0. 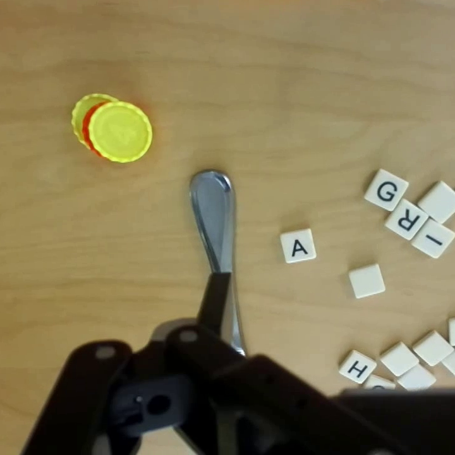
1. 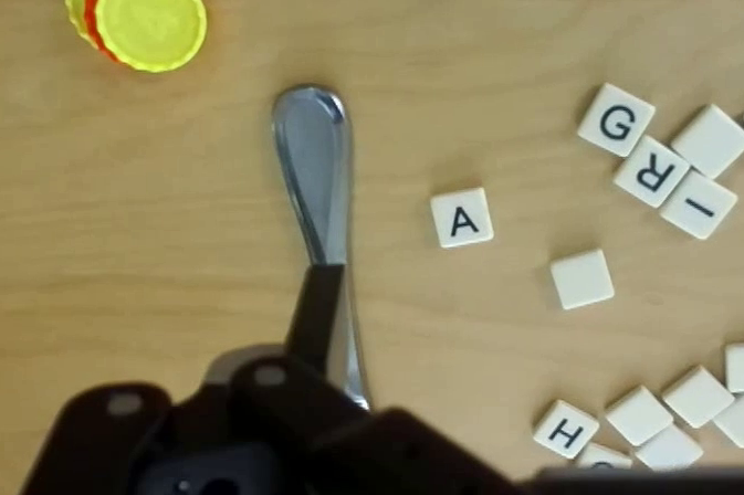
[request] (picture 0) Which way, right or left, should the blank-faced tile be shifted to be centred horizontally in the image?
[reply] left
